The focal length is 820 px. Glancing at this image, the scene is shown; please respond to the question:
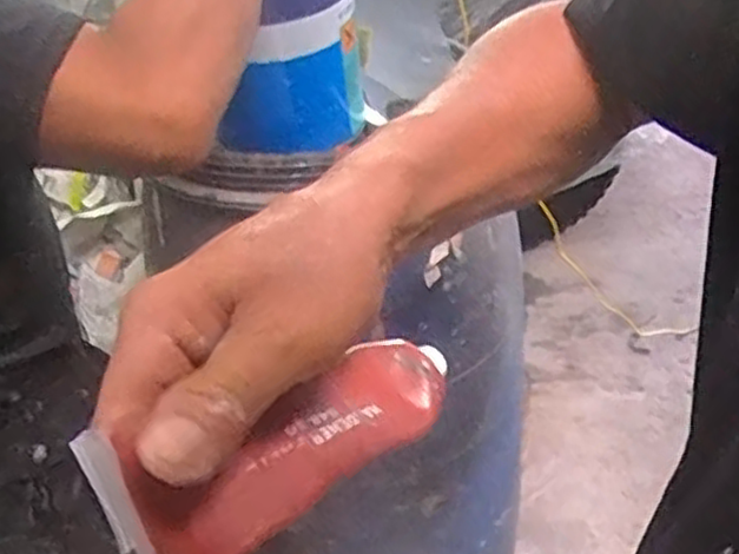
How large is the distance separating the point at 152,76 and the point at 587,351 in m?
1.732

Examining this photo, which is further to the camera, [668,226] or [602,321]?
[668,226]

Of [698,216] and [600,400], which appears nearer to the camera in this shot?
[600,400]

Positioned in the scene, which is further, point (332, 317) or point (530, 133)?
point (530, 133)

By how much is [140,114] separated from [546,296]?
6.044 feet

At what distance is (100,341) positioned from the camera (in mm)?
1316

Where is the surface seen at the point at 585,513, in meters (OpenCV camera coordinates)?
(0.436, 0.475, 1.653)

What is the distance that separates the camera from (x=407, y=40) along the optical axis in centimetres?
208.5

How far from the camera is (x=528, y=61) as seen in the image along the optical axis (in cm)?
40.1

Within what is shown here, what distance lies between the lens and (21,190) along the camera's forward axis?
660 mm

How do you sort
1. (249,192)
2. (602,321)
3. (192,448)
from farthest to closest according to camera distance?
(602,321) → (249,192) → (192,448)

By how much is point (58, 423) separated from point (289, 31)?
16.43 inches

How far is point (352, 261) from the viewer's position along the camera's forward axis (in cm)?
28.0

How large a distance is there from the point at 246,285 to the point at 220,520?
2.82 inches

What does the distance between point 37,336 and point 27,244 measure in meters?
0.101

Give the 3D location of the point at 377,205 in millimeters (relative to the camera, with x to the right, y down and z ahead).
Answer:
(3, -26, 297)

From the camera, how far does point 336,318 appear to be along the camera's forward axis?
0.893 feet

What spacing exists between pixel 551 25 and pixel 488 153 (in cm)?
10.4

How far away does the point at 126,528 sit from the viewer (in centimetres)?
23.3

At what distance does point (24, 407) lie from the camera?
29.51 inches

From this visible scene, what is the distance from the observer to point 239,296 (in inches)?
10.32

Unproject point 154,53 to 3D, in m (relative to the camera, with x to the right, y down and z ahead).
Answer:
(-0.131, -0.137, 0.506)

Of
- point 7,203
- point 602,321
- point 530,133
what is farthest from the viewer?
point 602,321
